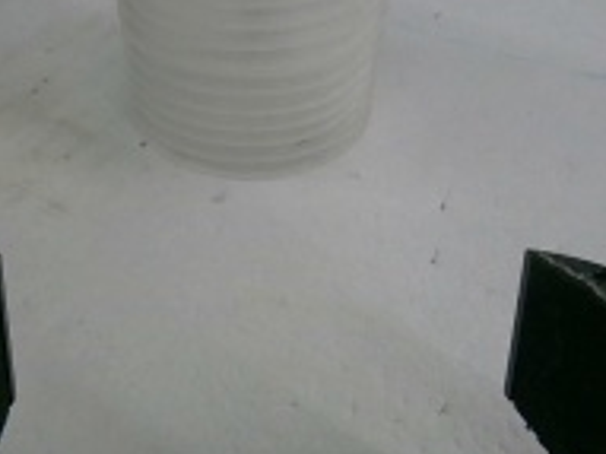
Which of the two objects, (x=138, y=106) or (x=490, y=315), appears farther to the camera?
(x=138, y=106)

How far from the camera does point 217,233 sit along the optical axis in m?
0.168

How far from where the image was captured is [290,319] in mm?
150

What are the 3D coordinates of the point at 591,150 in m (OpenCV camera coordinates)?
(0.075, -0.020, 0.200)

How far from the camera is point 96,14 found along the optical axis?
0.243m

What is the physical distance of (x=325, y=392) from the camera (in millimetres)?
138

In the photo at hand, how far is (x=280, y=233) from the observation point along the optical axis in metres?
0.169

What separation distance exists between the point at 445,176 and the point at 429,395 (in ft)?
0.222

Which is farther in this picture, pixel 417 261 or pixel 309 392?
pixel 417 261

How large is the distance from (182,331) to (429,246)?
0.205ft

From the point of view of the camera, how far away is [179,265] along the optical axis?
6.25 inches

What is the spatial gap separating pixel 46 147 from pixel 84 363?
76 mm

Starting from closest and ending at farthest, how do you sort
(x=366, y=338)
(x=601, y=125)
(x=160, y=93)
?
(x=366, y=338)
(x=160, y=93)
(x=601, y=125)

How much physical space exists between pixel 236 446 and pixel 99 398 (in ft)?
0.095

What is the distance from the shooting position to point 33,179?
0.177 meters

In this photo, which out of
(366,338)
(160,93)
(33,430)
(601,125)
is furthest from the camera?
(601,125)

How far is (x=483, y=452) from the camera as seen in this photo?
132mm

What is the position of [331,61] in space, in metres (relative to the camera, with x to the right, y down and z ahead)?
(0.006, -0.039, 0.170)

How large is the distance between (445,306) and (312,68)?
0.063 meters

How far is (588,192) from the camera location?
18.7cm

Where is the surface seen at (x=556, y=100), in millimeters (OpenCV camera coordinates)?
(72, -36, 216)

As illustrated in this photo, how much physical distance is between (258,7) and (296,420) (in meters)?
0.088

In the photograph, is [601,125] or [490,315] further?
[601,125]
